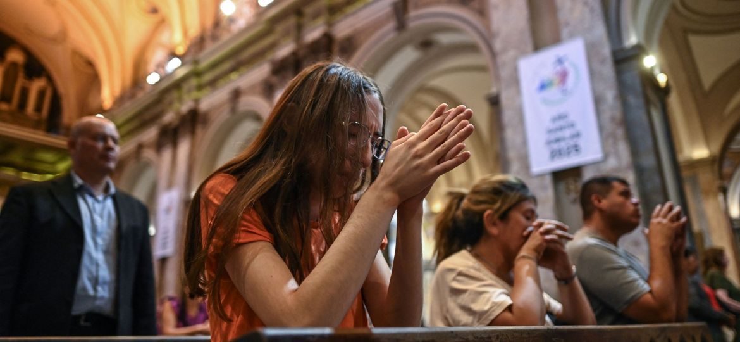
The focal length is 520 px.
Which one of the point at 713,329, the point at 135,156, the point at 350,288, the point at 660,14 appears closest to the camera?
the point at 350,288

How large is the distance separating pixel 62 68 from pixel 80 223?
242 inches

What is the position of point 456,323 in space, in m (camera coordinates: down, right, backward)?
(0.54, 0.30, -1.83)

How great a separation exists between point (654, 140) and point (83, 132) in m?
4.32

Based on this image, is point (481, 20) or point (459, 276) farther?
point (481, 20)

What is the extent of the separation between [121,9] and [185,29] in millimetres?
1276

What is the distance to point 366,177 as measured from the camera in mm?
1300

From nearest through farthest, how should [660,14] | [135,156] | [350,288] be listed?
[350,288], [660,14], [135,156]

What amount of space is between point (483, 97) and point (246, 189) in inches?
385

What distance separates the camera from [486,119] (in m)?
11.0

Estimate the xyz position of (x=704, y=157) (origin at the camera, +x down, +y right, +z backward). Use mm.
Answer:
(-257, 6323, -9781)

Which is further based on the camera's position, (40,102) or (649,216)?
(40,102)

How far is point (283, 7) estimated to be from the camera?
8.20m

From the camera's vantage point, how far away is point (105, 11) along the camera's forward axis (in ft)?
31.0

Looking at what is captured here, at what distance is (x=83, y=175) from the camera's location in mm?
2541

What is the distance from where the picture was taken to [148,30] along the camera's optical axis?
38.4 feet

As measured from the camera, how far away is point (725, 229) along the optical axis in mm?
9523

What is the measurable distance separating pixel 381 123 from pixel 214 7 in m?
10.6

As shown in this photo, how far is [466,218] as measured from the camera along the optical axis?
2.18 metres

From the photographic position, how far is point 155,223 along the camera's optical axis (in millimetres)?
10266

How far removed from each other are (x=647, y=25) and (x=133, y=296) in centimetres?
533

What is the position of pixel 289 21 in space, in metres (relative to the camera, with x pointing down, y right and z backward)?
(-2.36, -1.28, -8.22)

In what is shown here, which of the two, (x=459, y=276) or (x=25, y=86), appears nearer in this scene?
(x=459, y=276)
